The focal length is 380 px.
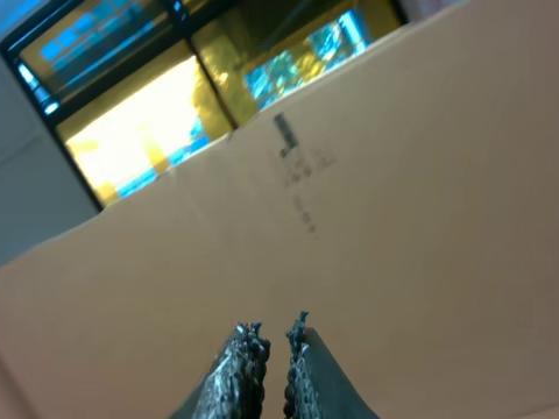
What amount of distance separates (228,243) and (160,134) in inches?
89.84

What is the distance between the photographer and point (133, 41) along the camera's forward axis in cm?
269.3

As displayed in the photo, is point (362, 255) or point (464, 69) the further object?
point (362, 255)

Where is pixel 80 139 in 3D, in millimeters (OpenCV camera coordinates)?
(-1517, -538, 2878)

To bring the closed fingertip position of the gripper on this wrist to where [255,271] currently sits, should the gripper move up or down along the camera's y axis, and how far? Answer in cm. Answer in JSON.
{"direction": "down", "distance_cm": 9.3}

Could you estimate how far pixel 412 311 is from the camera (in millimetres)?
732

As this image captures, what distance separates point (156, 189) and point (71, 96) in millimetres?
2547

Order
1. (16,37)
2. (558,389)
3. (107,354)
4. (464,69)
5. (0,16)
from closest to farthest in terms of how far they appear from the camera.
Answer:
(464,69), (558,389), (107,354), (0,16), (16,37)

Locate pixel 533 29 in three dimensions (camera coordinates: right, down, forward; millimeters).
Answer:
(409, -289, 597)

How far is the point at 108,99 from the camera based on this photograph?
2804 mm

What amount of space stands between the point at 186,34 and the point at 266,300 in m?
2.439

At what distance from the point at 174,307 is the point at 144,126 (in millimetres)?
2291

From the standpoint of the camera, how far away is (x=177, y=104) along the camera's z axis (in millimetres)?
2765

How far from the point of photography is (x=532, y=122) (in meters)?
0.625

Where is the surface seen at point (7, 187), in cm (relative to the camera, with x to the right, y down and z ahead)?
(-206.7, -16.3, 285.5)

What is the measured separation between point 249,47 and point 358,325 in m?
2.364

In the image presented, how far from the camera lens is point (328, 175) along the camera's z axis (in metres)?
0.705

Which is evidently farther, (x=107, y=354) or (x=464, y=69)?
(x=107, y=354)

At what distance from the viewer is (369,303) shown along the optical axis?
0.744 metres

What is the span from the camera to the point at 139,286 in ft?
2.745

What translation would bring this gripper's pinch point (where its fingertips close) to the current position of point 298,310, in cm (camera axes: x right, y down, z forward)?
(4.0, 17.2, 68.0)

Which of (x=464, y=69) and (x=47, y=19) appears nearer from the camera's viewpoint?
(x=464, y=69)

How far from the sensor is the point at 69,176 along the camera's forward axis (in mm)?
2803

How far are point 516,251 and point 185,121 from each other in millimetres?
2494

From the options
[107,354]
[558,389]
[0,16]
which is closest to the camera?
[558,389]

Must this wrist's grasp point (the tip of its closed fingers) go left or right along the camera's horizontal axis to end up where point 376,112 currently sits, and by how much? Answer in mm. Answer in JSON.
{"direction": "right", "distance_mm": 172}

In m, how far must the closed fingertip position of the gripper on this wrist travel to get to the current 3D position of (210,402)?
0.037
